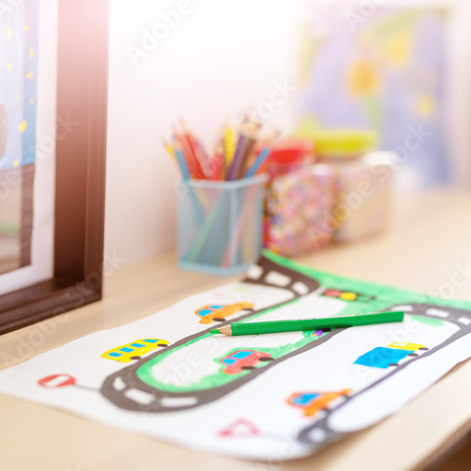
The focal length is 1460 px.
need width of the blue mesh pencil holder
Approx. 0.09 meters.
How much does the colored pencil measure along its longest side?
Approx. 0.17 meters.
how far the blue mesh pencil holder at pixel (220, 225) from the colored pencil at pixel (309, 324)
Approx. 0.24 meters.
what depth is the blue mesh pencil holder at
Approx. 1.53 meters.
